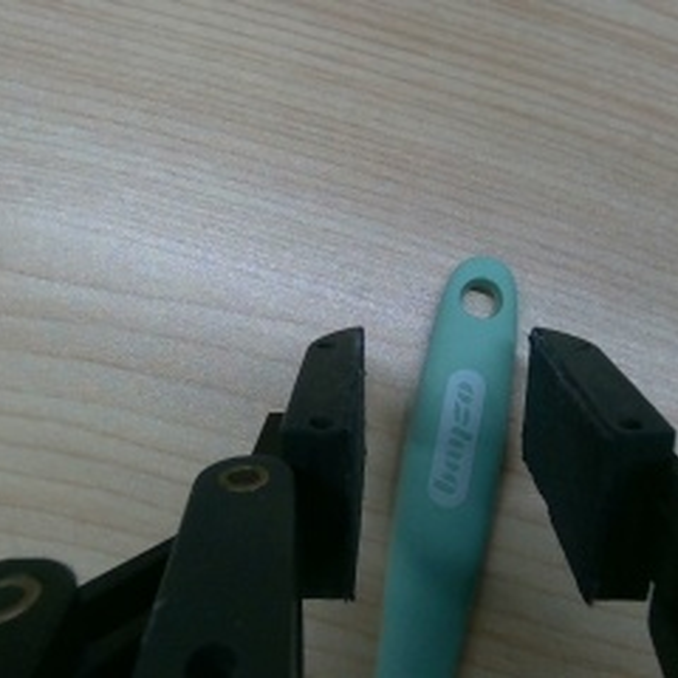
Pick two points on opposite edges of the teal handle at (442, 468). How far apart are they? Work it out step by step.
Actual size ~ 1.8 cm
Edges: (401, 463), (499, 477)
Size in pixels = sqrt((499 - 401)**2 + (477 - 463)**2) = 99 px
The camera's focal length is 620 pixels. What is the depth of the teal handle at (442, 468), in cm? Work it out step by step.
Distance = focal length * actual size / size in pixels = 620 * 1.8 / 99 = 11.3 cm
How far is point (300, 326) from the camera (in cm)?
12.3
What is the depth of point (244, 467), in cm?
7.1
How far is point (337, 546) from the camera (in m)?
0.08
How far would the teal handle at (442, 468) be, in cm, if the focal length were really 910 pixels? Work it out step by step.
Distance = focal length * actual size / size in pixels = 910 * 1.8 / 99 = 16.5 cm
